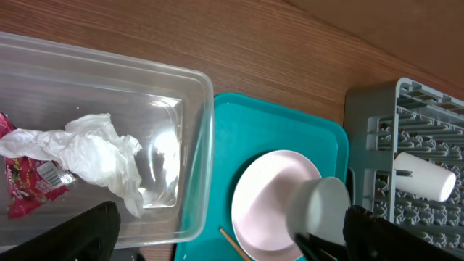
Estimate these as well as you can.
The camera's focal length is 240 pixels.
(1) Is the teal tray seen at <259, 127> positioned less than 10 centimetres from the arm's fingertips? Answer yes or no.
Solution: No
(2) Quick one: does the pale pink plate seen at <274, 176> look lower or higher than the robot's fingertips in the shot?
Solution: Higher
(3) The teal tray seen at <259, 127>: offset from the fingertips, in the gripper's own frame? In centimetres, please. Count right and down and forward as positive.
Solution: (+4.7, +10.2, +29.8)
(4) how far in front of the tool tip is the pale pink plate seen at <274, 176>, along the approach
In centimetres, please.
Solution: 25.8
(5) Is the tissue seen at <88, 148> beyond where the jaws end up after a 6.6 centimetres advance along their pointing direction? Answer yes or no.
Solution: Yes
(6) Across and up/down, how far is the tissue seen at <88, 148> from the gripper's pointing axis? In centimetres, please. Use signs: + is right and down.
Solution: (-16.1, +6.1)
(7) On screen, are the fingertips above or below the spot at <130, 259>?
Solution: Above
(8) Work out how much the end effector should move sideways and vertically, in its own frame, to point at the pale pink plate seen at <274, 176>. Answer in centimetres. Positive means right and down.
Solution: (+7.1, +17.5)
